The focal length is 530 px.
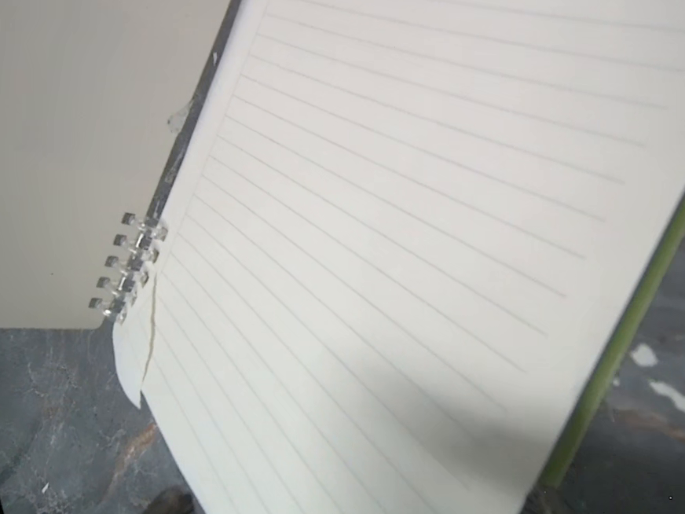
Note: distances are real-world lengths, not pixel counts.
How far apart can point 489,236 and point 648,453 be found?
0.165 ft

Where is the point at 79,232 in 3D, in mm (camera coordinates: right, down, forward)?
(-104, -10, 212)

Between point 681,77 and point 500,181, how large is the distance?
0.135 feet

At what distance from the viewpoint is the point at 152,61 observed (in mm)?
195

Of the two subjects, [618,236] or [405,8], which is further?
[405,8]

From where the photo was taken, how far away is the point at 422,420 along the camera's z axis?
0.127 metres

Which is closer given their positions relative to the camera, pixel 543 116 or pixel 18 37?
pixel 543 116

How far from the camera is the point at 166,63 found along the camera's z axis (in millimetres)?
198

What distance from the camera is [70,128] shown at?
0.190m

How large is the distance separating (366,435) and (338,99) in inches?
3.72

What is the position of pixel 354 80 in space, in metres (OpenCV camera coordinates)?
(0.004, -0.053, 0.164)

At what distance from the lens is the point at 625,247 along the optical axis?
0.104m

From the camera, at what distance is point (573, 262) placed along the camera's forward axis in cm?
11.0

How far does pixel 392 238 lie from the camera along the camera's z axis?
142mm

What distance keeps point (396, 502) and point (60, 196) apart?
0.518 ft

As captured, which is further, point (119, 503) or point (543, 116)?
point (119, 503)

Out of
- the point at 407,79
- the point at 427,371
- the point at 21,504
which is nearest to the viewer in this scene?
the point at 427,371

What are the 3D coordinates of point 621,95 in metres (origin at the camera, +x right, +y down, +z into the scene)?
(0.060, -0.032, 0.109)

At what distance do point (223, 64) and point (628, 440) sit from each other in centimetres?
18.6

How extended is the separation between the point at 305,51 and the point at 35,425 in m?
0.241

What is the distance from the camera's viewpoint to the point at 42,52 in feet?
0.571

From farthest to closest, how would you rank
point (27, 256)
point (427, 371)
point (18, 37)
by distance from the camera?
point (27, 256), point (18, 37), point (427, 371)

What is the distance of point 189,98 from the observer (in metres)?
0.210
